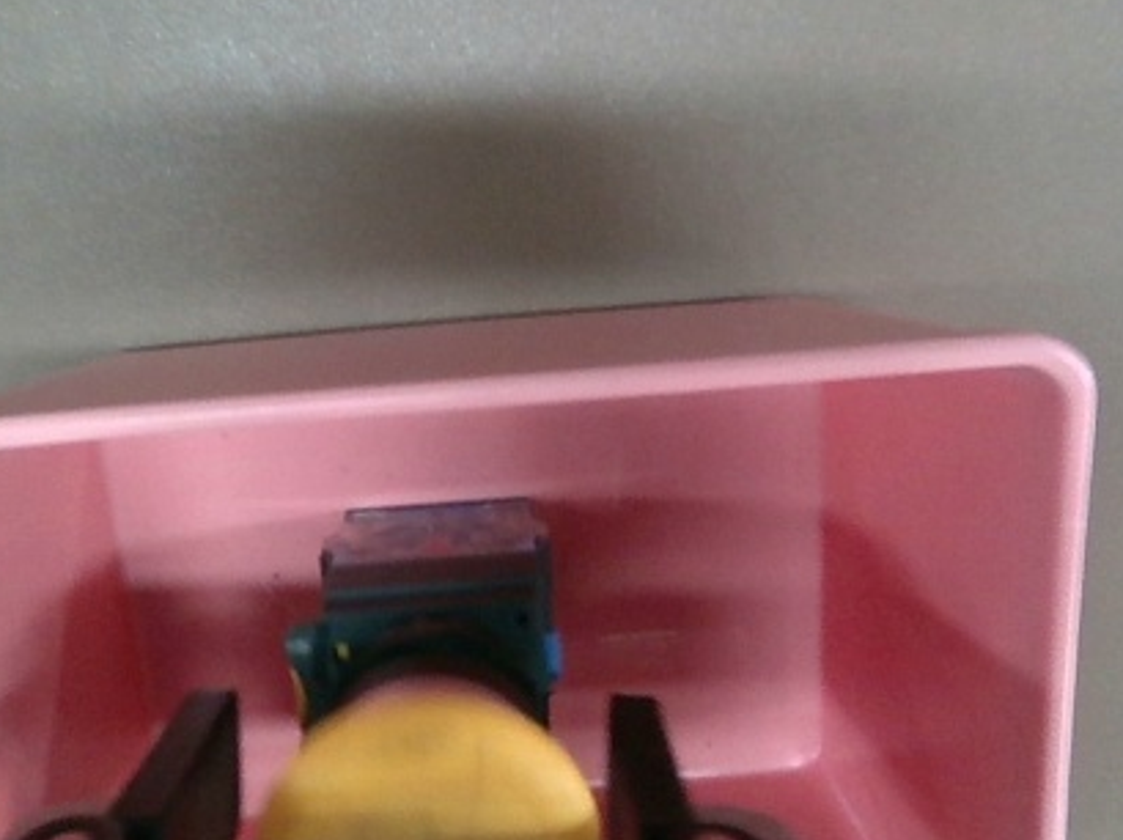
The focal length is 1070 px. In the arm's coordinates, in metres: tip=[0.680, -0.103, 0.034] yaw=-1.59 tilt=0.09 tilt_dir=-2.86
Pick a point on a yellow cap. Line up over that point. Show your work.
Yellow cap: pixel (432, 827)
Spot straight below the gripper: (428, 753)
Gap right in the image: about 0.003 m
Gap up in the image: about 0.018 m, after correcting for the viewing angle (in raw pixels, the point is below the landing spot)
Image right, in the arm's axes = (cos(yaw), sin(yaw)) = (cos(-1.59), sin(-1.59)) = (-0.019, -1.000)
Image up, in the arm's axes = (-sin(yaw), cos(yaw)) = (1.000, -0.019)
Move = gap right * image right + gap up * image up = 0.003 * (-0.019, -1.000) + 0.018 * (1.000, -0.019) = (0.018, -0.003) m
New position = tip + move = (0.680, -0.103) + (0.018, -0.003) = (0.698, -0.106) m
Distance to move = sqrt(0.018^2 + (-0.003)^2) = 0.018 m
Lined up before moving (within 0.02 m)? 0.018 < 0.02, so yes
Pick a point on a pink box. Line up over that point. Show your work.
Pink box: pixel (811, 506)
Spot straight below the gripper: (428, 753)
Gap right in the image: about 0.071 m
Gap up in the image: about 0.025 m
Image right, in the arm's axes = (cos(yaw), sin(yaw)) = (cos(-1.59), sin(-1.59)) = (-0.019, -1.000)
Image up, in the arm's axes = (-sin(yaw), cos(yaw)) = (1.000, -0.019)
Move = gap right * image right + gap up * image up = 0.071 * (-0.019, -1.000) + 0.025 * (1.000, -0.019) = (0.024, -0.071) m
New position = tip + move = (0.680, -0.103) + (0.024, -0.071) = (0.704, -0.174) m
Distance to move = sqrt(0.024^2 + (-0.071)^2) = 0.075 m
Lined up before moving (within 0.02 m)? 0.075 >= 0.02, so no
